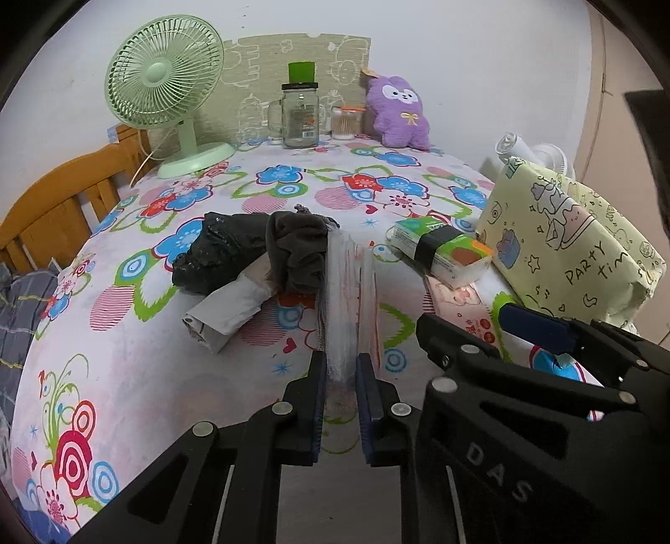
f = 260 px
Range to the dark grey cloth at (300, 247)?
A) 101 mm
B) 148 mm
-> B) 148 mm
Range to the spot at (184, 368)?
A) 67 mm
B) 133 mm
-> B) 133 mm
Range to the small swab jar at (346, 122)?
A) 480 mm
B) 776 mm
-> A) 480 mm
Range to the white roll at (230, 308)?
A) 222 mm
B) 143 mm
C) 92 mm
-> B) 143 mm
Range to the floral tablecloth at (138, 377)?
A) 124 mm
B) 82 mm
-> A) 124 mm
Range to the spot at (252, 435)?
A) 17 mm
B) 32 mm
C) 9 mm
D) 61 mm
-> D) 61 mm
